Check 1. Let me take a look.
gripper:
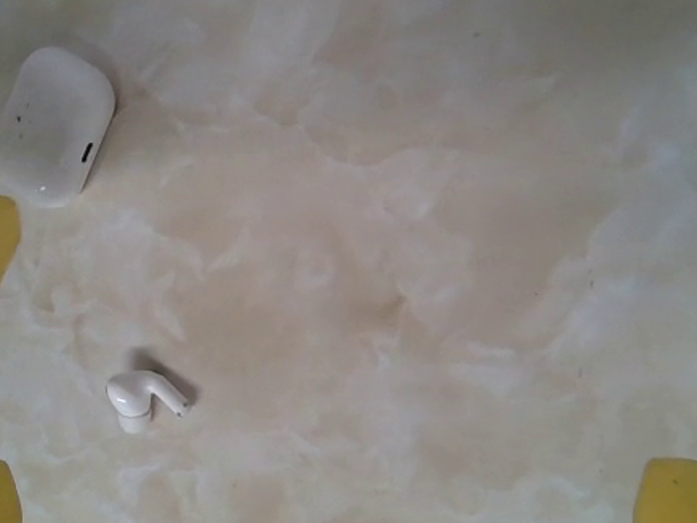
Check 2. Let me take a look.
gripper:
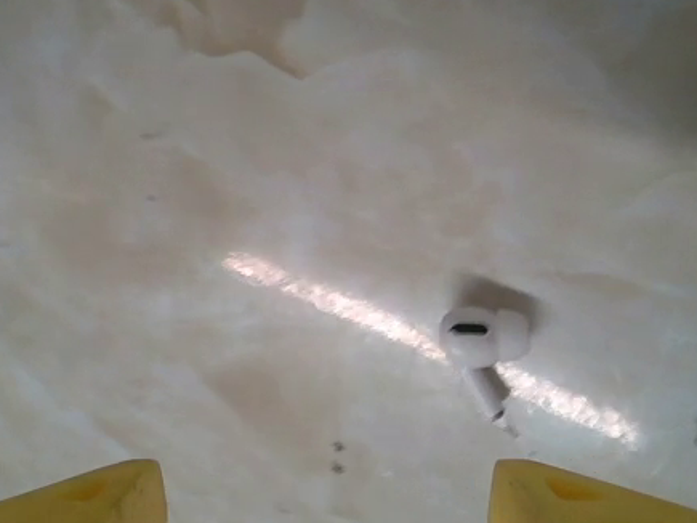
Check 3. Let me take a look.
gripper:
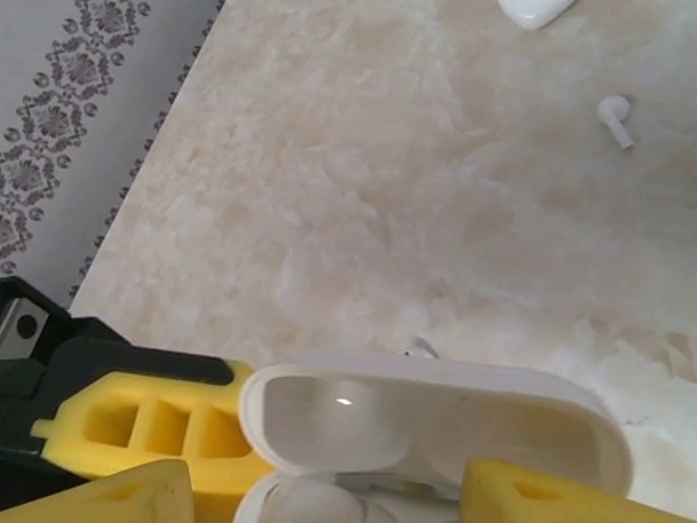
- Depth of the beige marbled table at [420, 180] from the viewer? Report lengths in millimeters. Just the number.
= 420
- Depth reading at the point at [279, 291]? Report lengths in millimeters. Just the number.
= 457
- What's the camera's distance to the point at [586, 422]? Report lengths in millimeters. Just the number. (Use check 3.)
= 87
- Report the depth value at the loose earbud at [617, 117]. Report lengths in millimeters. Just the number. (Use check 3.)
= 352
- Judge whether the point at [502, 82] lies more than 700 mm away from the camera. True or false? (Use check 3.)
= False.
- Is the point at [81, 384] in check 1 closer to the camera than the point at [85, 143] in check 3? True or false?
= True.
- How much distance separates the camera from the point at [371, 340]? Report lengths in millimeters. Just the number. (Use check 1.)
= 199
